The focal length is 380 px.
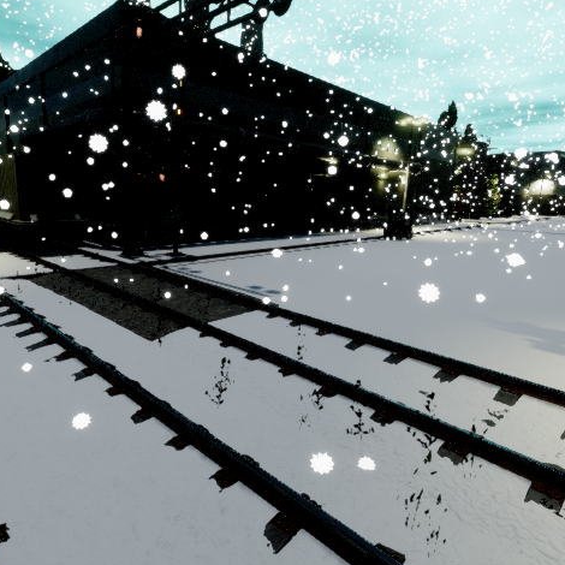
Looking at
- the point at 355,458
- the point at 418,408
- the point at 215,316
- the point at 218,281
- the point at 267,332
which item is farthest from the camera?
the point at 218,281

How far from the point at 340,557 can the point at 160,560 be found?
4.62 feet

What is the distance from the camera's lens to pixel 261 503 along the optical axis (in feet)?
11.9

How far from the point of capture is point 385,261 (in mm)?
19408

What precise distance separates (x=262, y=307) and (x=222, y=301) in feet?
4.52

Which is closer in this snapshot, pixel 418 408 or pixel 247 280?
pixel 418 408

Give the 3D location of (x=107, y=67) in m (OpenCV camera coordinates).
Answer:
(-8.52, -10.43, 17.81)

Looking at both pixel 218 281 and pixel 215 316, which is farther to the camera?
pixel 218 281

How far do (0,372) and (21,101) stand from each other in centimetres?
2969

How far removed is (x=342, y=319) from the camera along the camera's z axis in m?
9.90

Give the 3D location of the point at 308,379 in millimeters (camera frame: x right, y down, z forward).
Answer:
(387, 1509, 6125)

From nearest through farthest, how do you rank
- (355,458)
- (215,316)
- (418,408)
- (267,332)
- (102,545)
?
1. (102,545)
2. (355,458)
3. (418,408)
4. (267,332)
5. (215,316)

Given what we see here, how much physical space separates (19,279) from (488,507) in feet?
43.4

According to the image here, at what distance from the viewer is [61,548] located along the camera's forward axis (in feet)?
9.88

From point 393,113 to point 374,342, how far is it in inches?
1317

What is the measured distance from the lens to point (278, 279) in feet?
46.6

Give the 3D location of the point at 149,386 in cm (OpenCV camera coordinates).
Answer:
(-197, 153, 561)

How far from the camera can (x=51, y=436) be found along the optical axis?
437cm

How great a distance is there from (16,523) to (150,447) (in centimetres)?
137

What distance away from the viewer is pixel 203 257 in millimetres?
17296

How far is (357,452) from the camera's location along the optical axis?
182 inches

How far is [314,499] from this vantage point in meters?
3.71

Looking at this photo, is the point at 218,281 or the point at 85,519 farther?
the point at 218,281
